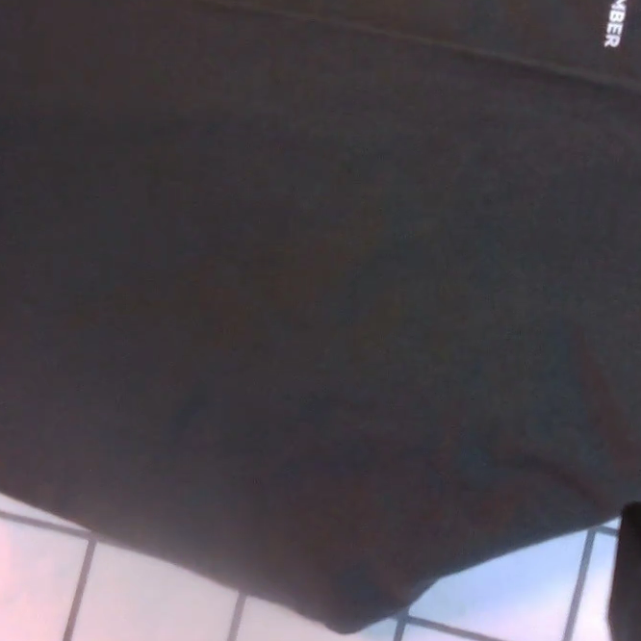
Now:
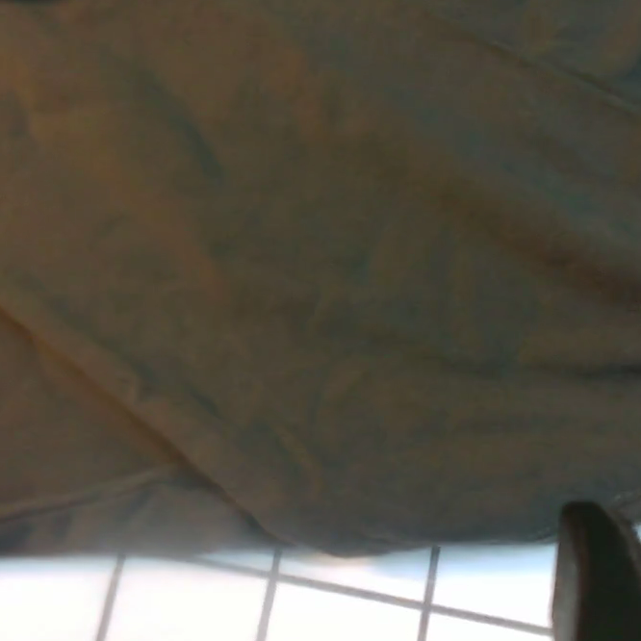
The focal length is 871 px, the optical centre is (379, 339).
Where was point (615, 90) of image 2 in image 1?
out of view
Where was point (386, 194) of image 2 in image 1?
out of view
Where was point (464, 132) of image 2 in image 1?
out of view
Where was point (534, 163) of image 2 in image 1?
out of view
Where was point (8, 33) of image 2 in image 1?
out of view
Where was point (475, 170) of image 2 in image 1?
out of view
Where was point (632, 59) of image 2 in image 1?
out of view
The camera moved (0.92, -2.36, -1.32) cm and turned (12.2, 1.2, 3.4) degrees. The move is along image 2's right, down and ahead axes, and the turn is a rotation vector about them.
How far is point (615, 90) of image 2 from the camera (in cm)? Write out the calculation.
Match in image 1: out of view, so can't triangulate
Depth ≈ 30.9 cm
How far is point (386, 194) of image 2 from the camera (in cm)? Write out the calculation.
Match in image 1: out of view, so can't triangulate
Depth ≈ 30.1 cm
